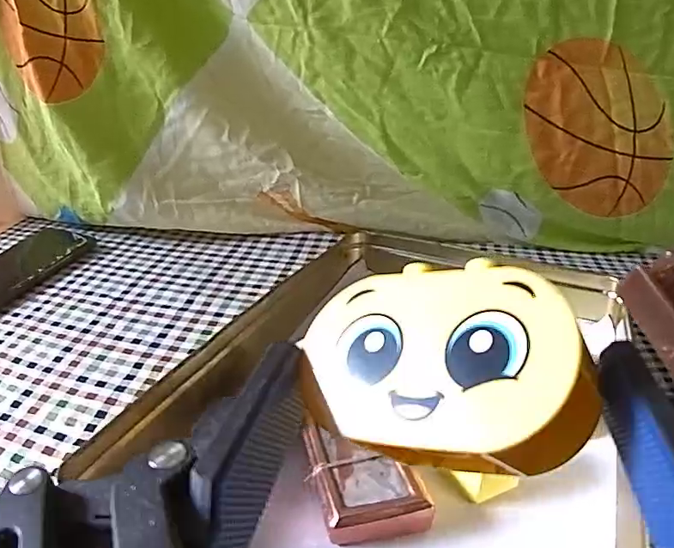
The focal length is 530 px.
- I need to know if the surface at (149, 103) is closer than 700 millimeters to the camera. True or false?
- true
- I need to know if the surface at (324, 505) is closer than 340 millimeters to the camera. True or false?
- true
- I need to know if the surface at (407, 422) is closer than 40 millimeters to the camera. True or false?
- false
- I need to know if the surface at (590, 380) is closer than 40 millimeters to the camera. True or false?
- false
